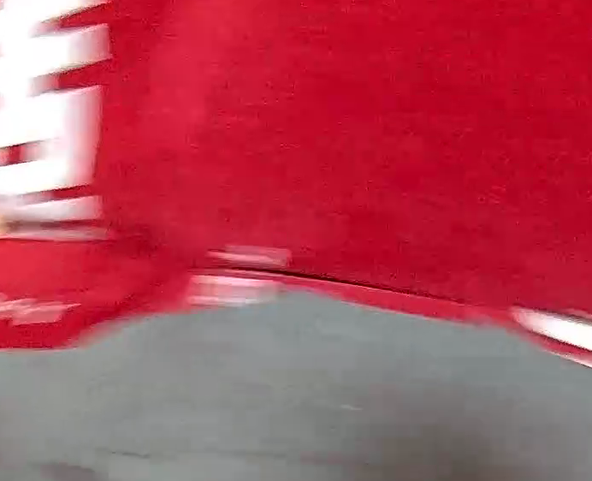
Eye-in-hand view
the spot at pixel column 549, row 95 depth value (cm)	24.7
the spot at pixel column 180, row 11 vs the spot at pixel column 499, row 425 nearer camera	spot at pixel column 499, row 425
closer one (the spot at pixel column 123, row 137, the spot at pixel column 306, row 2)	spot at pixel column 306, row 2
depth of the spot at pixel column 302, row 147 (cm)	33.6
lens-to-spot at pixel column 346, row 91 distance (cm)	30.6
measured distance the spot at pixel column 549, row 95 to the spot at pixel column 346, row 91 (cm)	11.5
